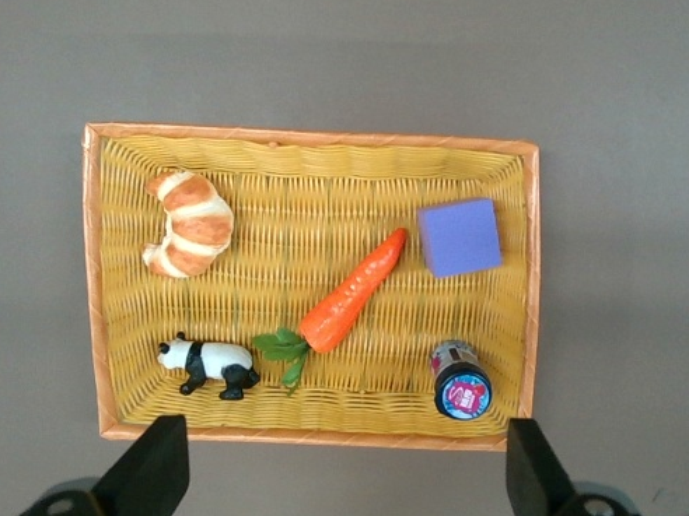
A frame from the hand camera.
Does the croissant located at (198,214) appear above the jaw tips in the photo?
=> yes
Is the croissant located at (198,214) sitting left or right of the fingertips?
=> left
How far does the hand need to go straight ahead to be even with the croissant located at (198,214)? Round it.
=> 32 cm
